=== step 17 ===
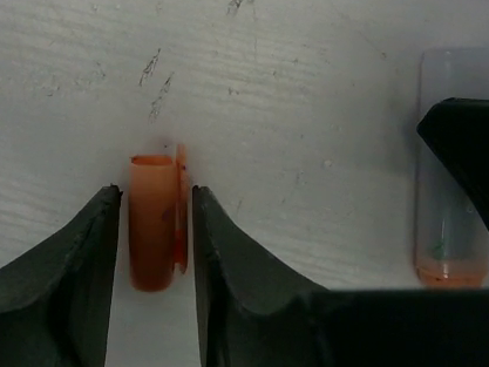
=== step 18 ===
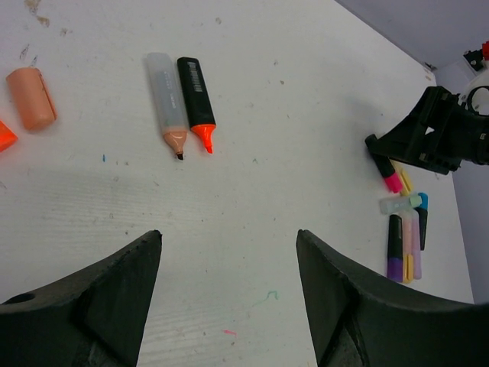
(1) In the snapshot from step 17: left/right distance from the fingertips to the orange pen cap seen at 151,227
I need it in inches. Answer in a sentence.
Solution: The lateral move that lines the hand up with the orange pen cap seen at 151,227 is 0.1 inches to the left.
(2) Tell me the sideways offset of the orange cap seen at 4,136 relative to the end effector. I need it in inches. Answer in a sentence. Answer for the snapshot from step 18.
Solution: The side offset from the fingertips to the orange cap seen at 4,136 works out to 6.1 inches to the left.
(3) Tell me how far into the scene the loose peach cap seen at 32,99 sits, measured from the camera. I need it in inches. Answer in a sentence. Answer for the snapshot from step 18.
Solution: The range from the camera to the loose peach cap seen at 32,99 is 8.0 inches.
